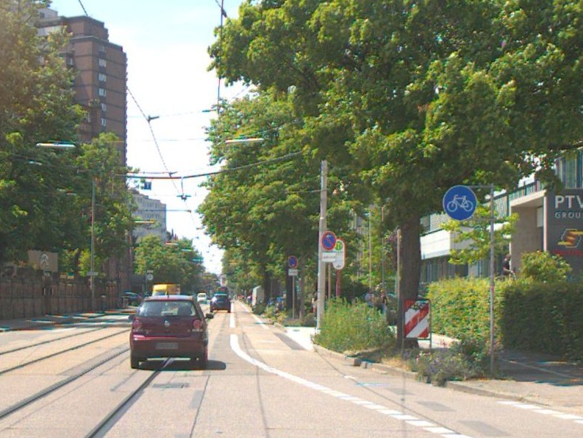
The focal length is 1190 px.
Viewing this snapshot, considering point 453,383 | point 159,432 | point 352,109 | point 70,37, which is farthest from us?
point 70,37

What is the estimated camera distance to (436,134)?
2091cm

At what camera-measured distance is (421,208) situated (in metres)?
26.4

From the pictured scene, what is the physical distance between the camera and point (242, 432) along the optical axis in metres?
13.3

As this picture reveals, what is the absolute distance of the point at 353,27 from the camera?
76.4 ft

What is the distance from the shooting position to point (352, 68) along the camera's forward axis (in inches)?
1144

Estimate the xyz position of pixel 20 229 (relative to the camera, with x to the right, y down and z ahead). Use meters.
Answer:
(-17.46, 0.62, 75.55)

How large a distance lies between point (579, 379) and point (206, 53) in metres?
12.1

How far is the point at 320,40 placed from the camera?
2358 cm

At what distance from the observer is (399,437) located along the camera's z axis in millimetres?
12804

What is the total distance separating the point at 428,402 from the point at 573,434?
4259 millimetres

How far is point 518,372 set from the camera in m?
23.5

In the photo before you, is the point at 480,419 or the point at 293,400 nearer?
the point at 480,419

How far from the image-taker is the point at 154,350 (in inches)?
927

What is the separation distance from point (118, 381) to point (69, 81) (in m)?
58.6

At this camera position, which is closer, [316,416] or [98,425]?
[98,425]

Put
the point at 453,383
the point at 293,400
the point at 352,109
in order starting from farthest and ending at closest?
the point at 352,109 > the point at 453,383 > the point at 293,400

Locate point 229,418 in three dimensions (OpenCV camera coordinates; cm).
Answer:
(-78, 238, 1476)

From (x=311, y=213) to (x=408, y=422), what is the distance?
4648 cm

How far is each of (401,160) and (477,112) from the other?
6.86 feet

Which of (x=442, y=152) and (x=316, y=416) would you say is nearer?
(x=316, y=416)

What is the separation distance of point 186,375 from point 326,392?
5006 mm

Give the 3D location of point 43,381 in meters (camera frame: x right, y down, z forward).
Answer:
(-4.54, 2.83, 21.33)
